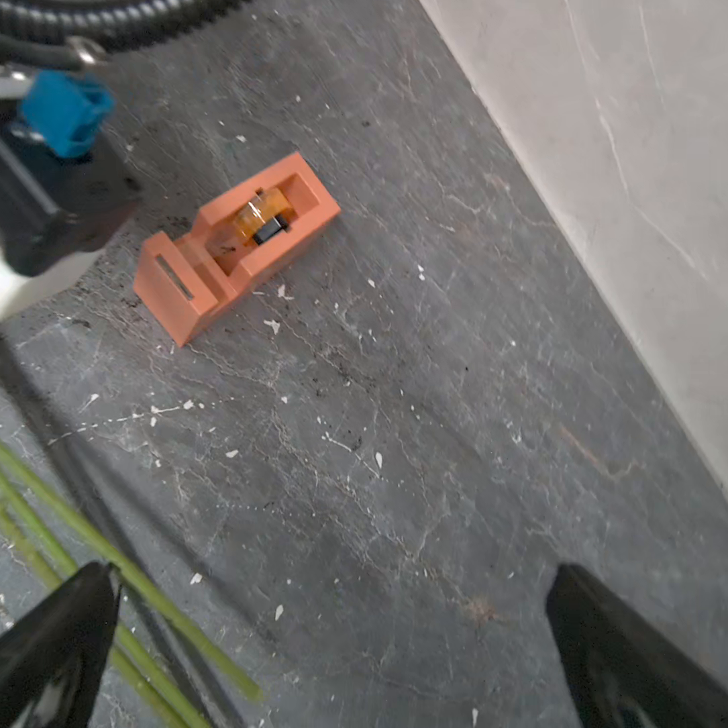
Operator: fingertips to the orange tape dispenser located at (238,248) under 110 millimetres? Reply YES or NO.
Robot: NO.
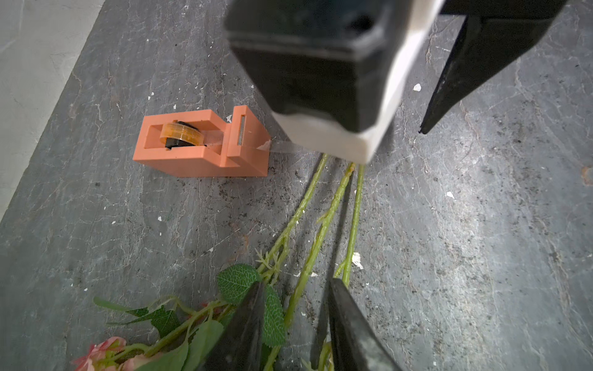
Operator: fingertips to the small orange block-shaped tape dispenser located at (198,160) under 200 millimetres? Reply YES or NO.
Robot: YES.
